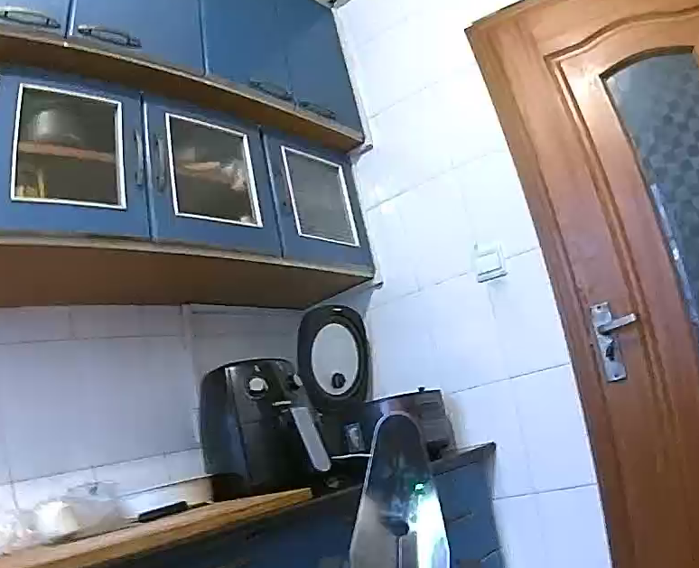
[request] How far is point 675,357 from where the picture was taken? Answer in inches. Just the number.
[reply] 41.6
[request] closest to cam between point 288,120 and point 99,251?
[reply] point 99,251
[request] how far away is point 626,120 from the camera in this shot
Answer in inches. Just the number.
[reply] 47.0
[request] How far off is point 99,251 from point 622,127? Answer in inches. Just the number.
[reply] 46.1
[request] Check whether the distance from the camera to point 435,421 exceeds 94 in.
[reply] no
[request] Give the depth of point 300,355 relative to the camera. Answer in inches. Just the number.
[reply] 54.9
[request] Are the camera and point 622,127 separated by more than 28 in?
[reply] yes
